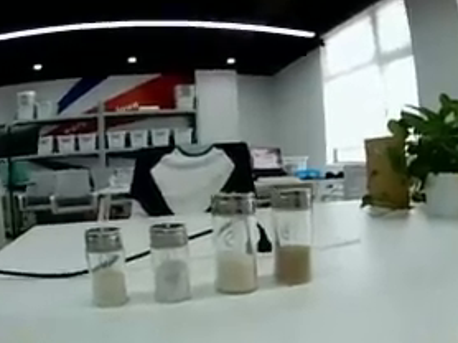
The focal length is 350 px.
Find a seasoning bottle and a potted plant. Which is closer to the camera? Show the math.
Seasoning bottle: pixel (168, 238), depth ≈ 38.8 cm
Potted plant: pixel (450, 144), depth ≈ 83.0 cm
Comparison: 38.8 < 83.0
Closer: seasoning bottle
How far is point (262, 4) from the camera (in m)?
3.663
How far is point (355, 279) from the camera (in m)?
0.447
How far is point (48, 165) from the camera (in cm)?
479.9
